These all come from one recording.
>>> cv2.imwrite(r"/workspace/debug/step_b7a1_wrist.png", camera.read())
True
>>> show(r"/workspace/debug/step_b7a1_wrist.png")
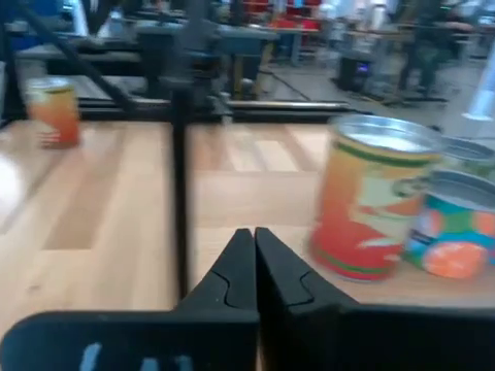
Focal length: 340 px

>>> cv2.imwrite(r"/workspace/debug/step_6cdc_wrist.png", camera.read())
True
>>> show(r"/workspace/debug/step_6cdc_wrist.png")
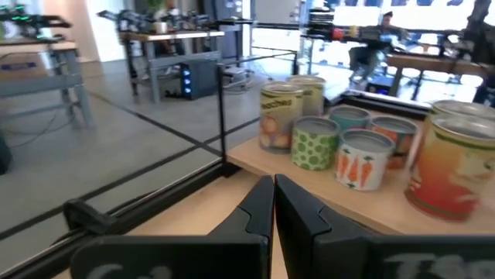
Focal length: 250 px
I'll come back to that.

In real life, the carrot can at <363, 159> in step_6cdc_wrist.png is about 8.1 cm long.
